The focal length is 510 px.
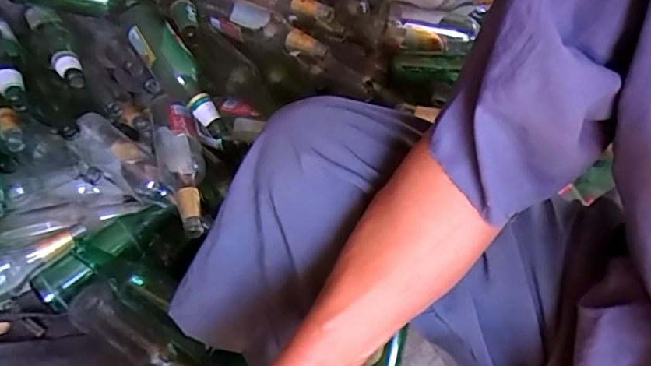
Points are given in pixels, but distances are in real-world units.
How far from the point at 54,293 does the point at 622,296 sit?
0.696 m

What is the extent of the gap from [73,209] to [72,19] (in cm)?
30.9

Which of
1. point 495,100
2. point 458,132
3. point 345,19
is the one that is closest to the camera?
point 495,100

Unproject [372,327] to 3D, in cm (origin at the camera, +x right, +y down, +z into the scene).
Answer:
(3.1, 9.4, 33.8)

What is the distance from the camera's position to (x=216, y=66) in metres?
0.764

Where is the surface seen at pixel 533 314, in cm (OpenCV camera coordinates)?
(15.3, 9.6, 38.1)

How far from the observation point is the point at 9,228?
764mm

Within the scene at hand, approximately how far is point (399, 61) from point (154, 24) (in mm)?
397

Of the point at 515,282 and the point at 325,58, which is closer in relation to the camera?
the point at 515,282

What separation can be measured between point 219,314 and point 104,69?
0.526 metres

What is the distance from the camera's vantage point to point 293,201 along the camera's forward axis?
0.383 m

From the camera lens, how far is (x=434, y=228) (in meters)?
0.324

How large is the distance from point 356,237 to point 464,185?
79 millimetres

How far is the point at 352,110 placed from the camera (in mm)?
395

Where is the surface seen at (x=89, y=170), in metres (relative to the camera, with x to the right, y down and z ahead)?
(-0.352, -0.019, 0.753)

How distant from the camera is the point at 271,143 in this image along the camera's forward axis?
1.266 feet

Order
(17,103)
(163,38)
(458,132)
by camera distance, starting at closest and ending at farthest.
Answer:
(458,132) → (17,103) → (163,38)

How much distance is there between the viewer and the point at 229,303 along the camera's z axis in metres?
0.482

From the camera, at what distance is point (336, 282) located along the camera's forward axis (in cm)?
34.1

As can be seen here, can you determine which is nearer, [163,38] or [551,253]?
[551,253]

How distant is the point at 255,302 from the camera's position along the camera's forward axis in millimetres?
472

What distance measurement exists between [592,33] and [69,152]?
0.767 m
